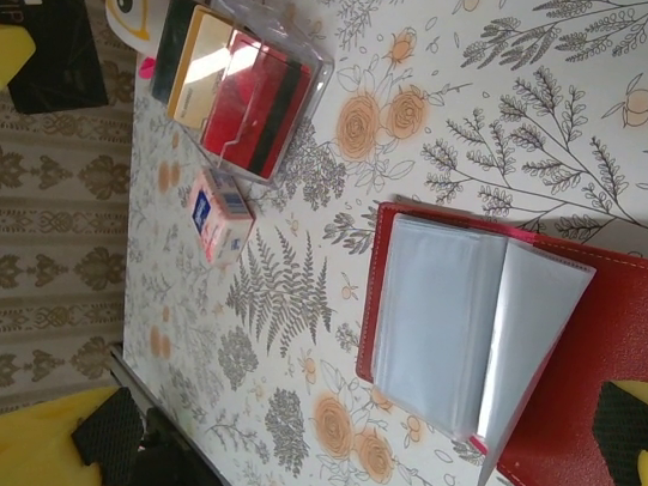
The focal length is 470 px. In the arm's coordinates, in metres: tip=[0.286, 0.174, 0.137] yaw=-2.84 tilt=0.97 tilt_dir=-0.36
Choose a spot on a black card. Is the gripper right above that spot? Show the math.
Black card: pixel (48, 25)
Where the gripper would land: (610, 341)
Gap right in the picture: about -0.266 m
Gap up in the picture: about 0.186 m
Picture right, in the arm's axes = (cos(yaw), sin(yaw)) = (cos(-2.84), sin(-2.84)) = (-0.955, -0.297)
Picture up, in the arm's axes = (-sin(yaw), cos(yaw)) = (0.297, -0.955)
Move = gap right * picture right + gap up * picture up = -0.266 * (-0.955, -0.297) + 0.186 * (0.297, -0.955) = (0.309, -0.099) m
New position = tip + move = (0.286, 0.174) + (0.309, -0.099) = (0.595, 0.075) m
Length of the move = sqrt(0.309^2 + (-0.099)^2) = 0.324 m
Lined up (within 0.02 m)? 0.324 >= 0.02, so no
